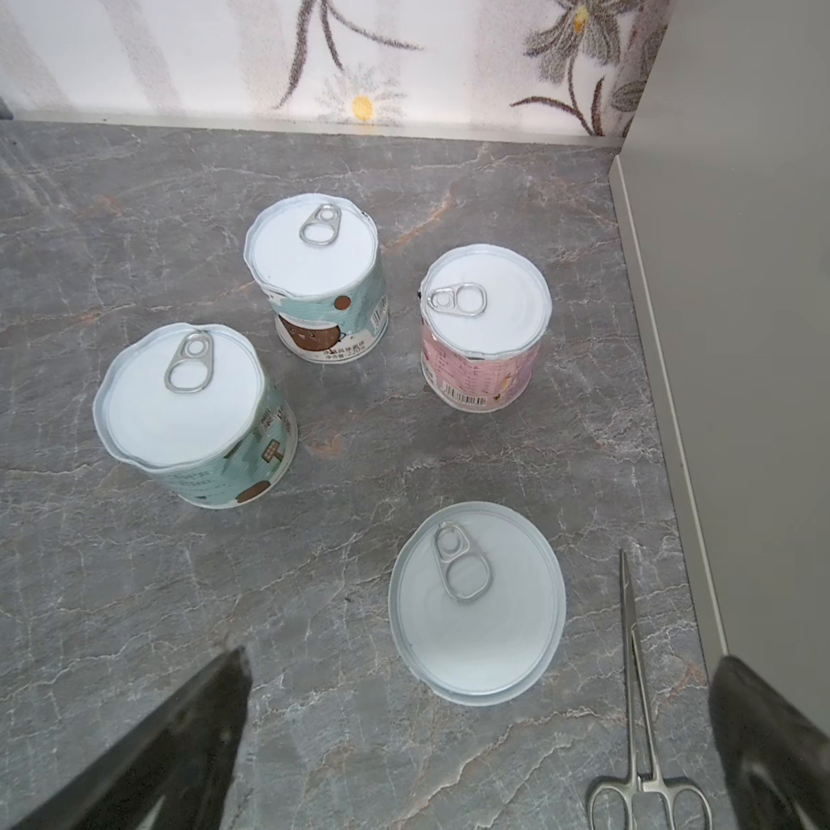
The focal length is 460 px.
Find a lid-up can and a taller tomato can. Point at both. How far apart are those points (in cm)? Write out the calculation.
Lid-up can: at (478, 580), depth ≈ 19.8 cm
Taller tomato can: at (483, 289), depth ≈ 26.3 cm
Difference in the image plane ≈ 13.2 cm
Depth difference = 26.3 - 19.8 = 6.5 cm
Total distance = √(difference in the image plane² + depth difference²) = √(13.2² + 6.5²) = 14.7 cm
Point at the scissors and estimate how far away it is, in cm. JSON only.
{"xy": [640, 782], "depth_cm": 22.4}
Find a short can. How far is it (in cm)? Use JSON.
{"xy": [193, 416], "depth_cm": 21.7}
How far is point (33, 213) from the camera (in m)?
0.331
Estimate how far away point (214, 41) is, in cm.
37.4
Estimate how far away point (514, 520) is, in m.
0.209
